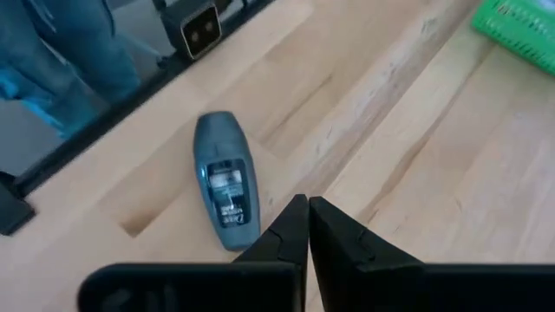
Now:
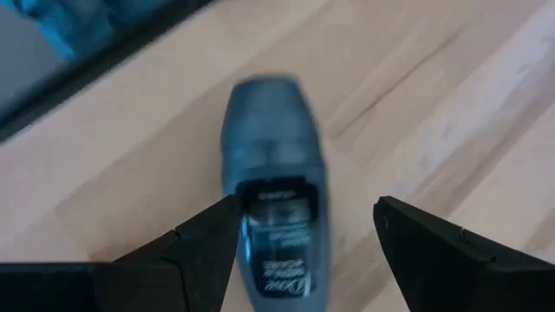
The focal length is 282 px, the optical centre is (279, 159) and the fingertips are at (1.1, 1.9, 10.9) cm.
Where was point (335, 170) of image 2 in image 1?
[264, 161]
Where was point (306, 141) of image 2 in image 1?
[238, 142]
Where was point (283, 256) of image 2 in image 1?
[231, 203]
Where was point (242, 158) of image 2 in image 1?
[204, 153]
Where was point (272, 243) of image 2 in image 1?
[224, 196]
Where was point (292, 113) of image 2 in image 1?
[229, 128]
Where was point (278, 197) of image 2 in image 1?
[224, 170]
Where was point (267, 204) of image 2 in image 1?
[219, 175]
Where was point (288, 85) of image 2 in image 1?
[227, 115]
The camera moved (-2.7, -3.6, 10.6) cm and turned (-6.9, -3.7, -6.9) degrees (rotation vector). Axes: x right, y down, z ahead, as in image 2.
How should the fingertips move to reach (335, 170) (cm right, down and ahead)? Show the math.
Same point in image 1: (264, 161)
Lens distortion: small
Without the rotation = (264, 161) rotated by (6.9, 3.7, 6.9) degrees = (284, 126)
Parallax in x = 284 − 335 = -51 px
Pixels from centre = 284 − 279 = 5 px
Depth = (focal length × move right − pixels from centre × move ahead) ÷ parallax = (282 × (-2.7) − 5 × 10.6) ÷ (-51) = (-761.4 − 53) ÷ (-51) = -814.4 ÷ (-51) = 16.0 cm
Right of the camera = (x − centre x) × depth ÷ focal length = (335 − 279) × 16.0 ÷ 282 = 3.2 cm
Down from the camera = (y − centre y) × depth ÷ focal length = (170 − 159) × 16.0 ÷ 282 = 0.6 cm
Offset = (right, down, depth) − fingertips = (3.2, 0.6, 16.0) − (1.1, 1.9, 10.9) = (2.1, -1.3, 5.1) cm
Would the fingertips close on that exact spot? no
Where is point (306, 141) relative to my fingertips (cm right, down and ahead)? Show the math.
Same point in image 1: (238, 142)
Lens distortion: small
Without the rotation = (238, 142) rotated by (6.9, 3.7, 6.9) degrees = (260, 104)
Parallax in x = 260 − 306 = -46 px
Pixels from centre = 260 − 279 = -19 px
Depth = (focal length × move right − pixels from centre × move ahead) ÷ parallax = (282 × (-2.7) − (-19) × 10.6) ÷ (-46) = (-761.4 − (-201.4)) ÷ (-46) = -560 ÷ (-46) = 12.2 cm
Right of the camera = (x − centre x) × depth ÷ focal length = (306 − 279) × 12.2 ÷ 282 = 1.2 cm
Down from the camera = (y − centre y) × depth ÷ focal length = (141 − 159) × 12.2 ÷ 282 = -0.8 cm
Offset = (right, down, depth) − fingertips = (1.2, -0.8, 12.2) − (1.1, 1.9, 10.9) = (0.1, -2.7, 1.3) cm
Would the fingertips close on that exact spot? no
